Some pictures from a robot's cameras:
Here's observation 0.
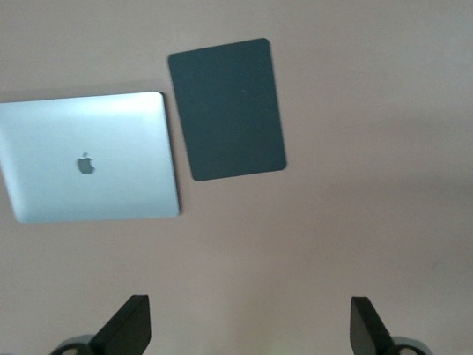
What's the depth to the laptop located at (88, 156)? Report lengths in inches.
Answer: 22.6 in
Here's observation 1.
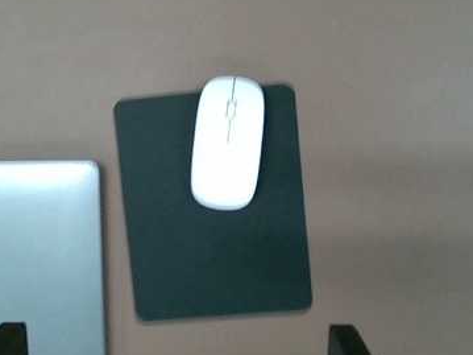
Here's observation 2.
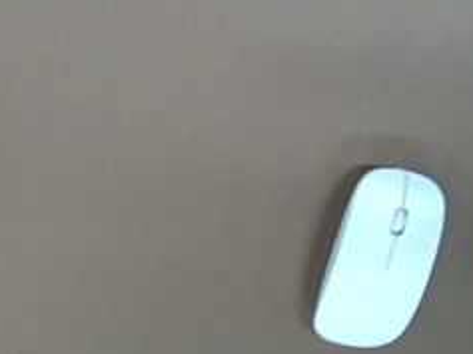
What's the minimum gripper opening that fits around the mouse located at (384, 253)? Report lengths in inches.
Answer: 2.4 in
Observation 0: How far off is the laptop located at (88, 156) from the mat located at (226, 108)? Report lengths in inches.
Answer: 9.9 in
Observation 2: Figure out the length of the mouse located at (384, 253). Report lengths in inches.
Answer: 4.4 in
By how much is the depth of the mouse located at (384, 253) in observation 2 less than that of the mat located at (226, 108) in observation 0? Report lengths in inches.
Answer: 4.4 in
